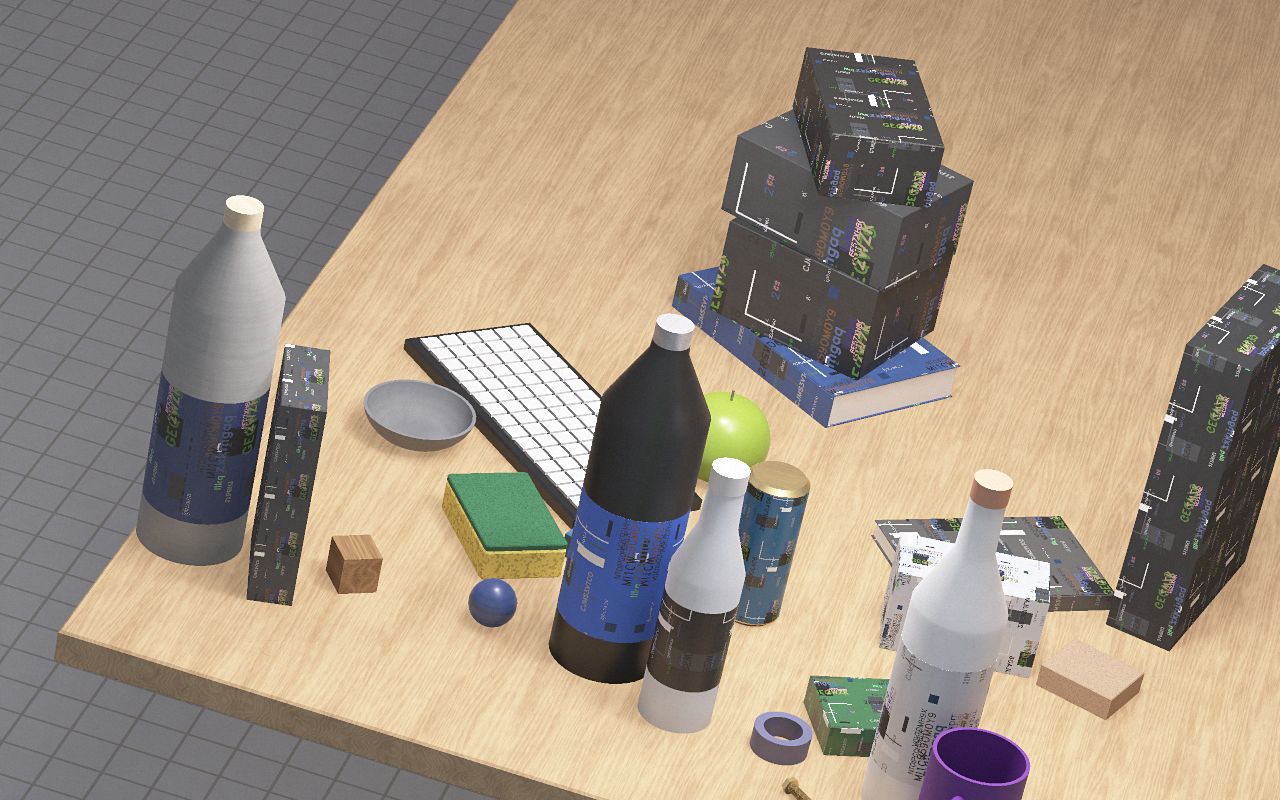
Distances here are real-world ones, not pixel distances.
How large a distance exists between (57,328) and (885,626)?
166.9 cm

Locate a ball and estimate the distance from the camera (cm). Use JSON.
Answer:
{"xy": [492, 602], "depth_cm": 372.3}

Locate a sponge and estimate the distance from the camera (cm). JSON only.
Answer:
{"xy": [504, 525], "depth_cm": 382.1}

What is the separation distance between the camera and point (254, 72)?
5867 millimetres

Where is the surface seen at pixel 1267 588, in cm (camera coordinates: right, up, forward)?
(54.8, -16.5, 403.7)

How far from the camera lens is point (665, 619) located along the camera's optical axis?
3.63 m

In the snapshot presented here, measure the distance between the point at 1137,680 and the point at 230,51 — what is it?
2.38m

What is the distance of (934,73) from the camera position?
4814mm

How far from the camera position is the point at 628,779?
359.9 centimetres

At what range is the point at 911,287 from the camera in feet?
13.66

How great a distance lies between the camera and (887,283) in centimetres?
409.6

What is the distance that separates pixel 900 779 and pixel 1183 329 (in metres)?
0.96

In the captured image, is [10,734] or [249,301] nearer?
[249,301]

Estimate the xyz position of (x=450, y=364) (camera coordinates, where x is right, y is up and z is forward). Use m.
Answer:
(-0.167, 0.031, 4.067)

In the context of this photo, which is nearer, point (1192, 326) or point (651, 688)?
point (651, 688)

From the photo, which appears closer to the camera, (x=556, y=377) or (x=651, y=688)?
(x=651, y=688)

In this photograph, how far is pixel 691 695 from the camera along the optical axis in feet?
11.97

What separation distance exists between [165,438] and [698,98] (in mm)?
1106

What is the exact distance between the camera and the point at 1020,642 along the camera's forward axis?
3819 mm
